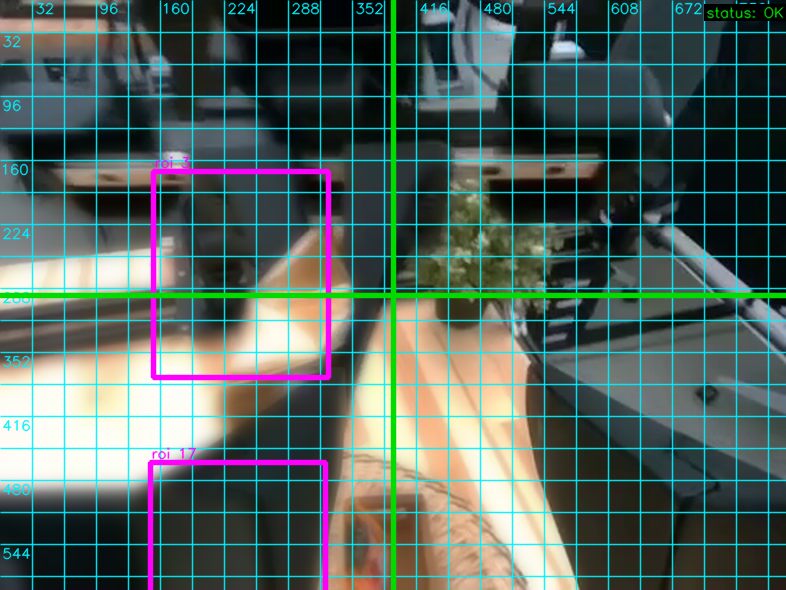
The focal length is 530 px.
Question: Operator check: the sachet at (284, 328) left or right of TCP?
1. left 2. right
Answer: 1

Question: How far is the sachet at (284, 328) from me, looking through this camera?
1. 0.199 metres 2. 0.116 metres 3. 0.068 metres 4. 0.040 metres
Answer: 2

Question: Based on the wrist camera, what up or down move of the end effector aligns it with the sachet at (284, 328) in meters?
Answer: up 0.010 metres

